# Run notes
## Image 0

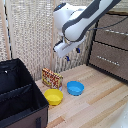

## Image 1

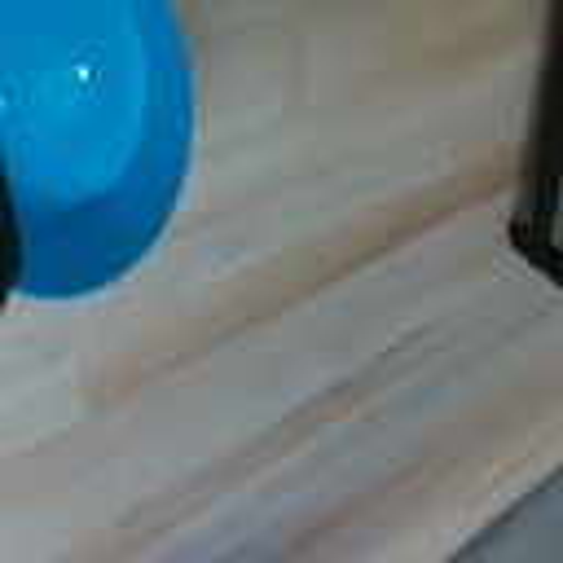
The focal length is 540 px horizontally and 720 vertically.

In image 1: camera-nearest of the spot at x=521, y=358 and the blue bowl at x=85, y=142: The blue bowl at x=85, y=142.
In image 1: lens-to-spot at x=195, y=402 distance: 39.6 centimetres.
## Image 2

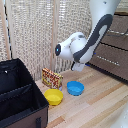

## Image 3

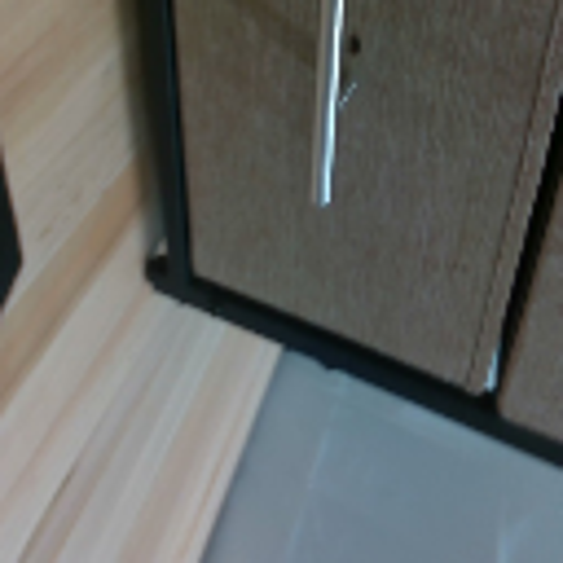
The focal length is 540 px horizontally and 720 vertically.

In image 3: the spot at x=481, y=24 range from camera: 23.4 centimetres.
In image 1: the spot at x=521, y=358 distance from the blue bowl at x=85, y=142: 49.8 centimetres.
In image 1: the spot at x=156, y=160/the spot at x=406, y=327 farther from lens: The spot at x=406, y=327.
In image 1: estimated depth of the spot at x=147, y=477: 39.9 centimetres.
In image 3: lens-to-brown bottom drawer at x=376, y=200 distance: 29.0 centimetres.
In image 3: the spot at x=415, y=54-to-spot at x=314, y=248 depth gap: 7.1 centimetres.
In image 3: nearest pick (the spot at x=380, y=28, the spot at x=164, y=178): The spot at x=380, y=28.
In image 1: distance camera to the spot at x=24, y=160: 29.3 centimetres.
